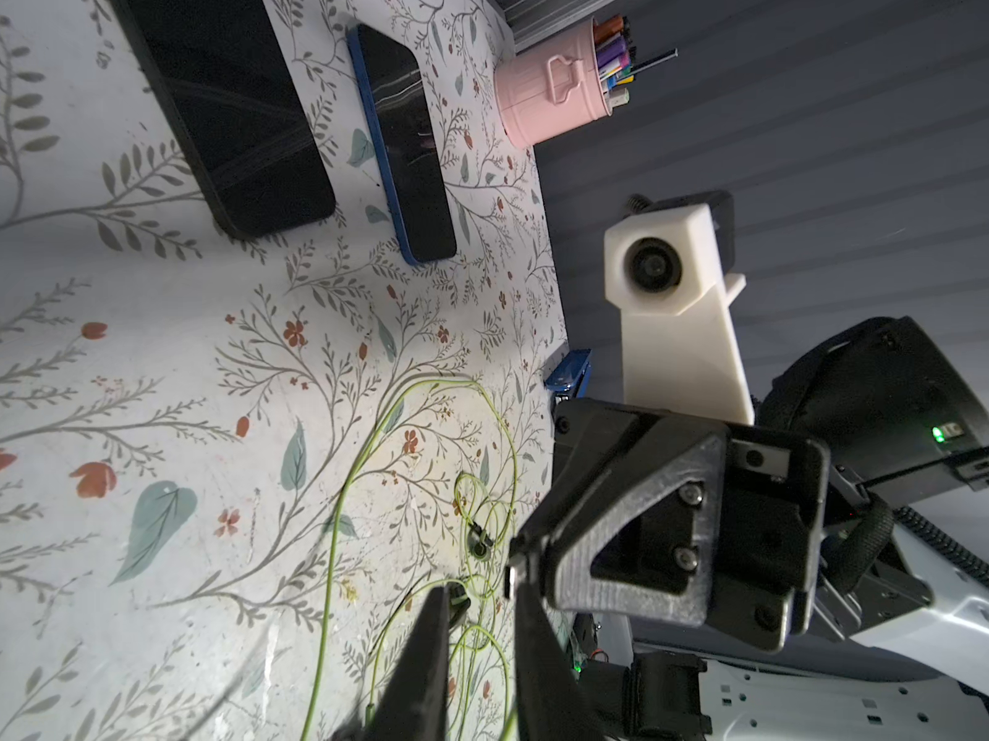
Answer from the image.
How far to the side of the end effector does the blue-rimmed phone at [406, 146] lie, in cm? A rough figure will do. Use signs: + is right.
-5

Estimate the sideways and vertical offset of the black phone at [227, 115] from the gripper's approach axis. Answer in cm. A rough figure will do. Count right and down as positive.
[-11, -10]

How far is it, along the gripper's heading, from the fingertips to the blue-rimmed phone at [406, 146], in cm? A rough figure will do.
28

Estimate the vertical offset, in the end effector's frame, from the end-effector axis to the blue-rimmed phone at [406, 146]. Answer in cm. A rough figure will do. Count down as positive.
-9

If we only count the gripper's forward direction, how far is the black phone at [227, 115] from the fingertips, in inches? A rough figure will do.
6

